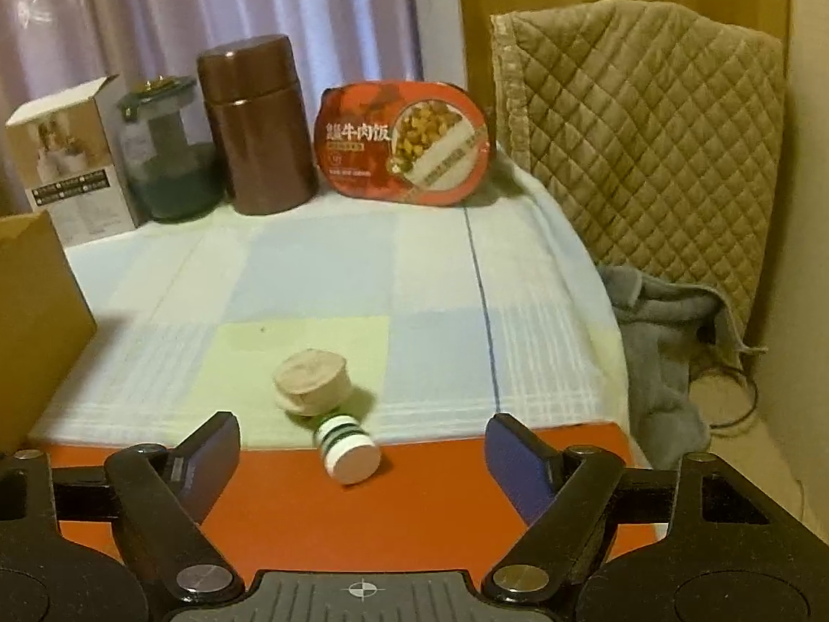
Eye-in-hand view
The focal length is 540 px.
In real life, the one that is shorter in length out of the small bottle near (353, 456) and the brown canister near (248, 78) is the small bottle.
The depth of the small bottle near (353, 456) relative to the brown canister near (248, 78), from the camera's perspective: closer.
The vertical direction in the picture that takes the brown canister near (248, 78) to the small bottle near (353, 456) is down.
